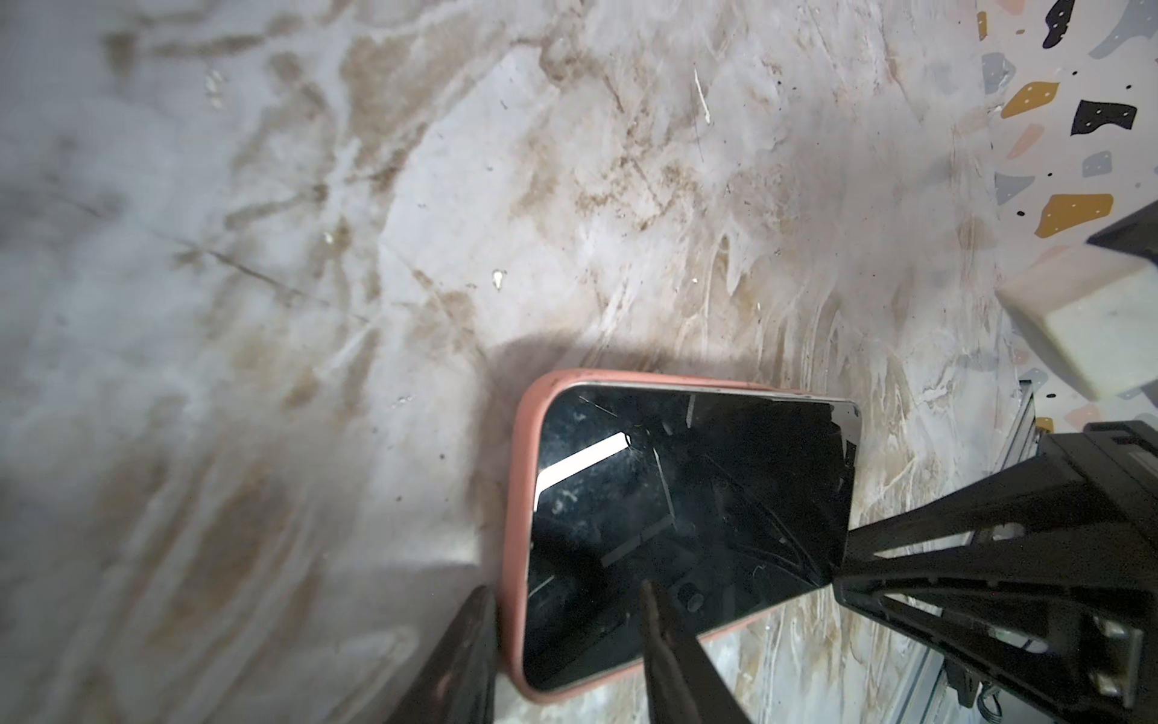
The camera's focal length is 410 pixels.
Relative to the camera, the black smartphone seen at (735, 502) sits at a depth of 13 cm.
